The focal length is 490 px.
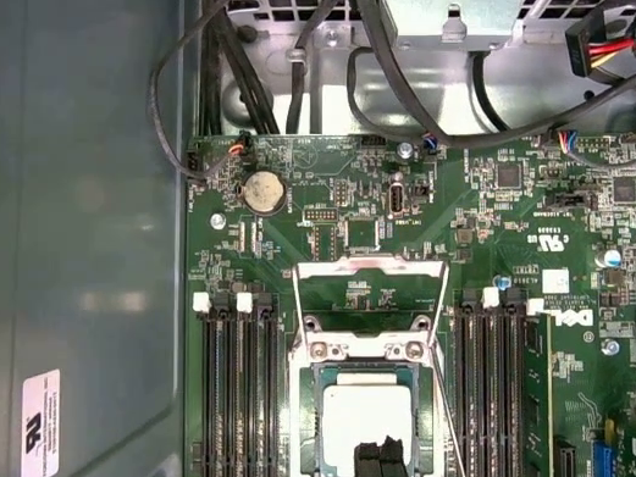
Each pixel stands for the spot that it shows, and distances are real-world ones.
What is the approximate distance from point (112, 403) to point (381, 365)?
4.69 inches

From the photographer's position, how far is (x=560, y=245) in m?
0.23

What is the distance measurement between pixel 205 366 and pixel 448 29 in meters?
0.18

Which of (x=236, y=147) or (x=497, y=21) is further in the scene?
(x=236, y=147)

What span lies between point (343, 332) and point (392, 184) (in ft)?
0.24

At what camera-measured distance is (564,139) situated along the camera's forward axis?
221 millimetres

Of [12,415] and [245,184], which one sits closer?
[12,415]

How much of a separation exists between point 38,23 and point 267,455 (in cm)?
19.8

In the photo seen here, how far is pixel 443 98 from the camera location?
10.22 inches

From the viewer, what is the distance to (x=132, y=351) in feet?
0.63

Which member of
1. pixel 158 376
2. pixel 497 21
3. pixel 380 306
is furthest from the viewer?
pixel 380 306

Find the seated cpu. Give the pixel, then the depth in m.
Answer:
(368, 415), 0.226 m

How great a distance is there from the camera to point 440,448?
0.753 ft

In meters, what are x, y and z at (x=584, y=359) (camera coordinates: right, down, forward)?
(0.131, 0.060, 0.230)

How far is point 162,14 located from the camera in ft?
0.74

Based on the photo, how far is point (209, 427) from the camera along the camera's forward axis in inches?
9.27

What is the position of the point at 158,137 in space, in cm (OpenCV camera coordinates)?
(-7.1, -4.5, 22.1)

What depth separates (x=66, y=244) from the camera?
148mm
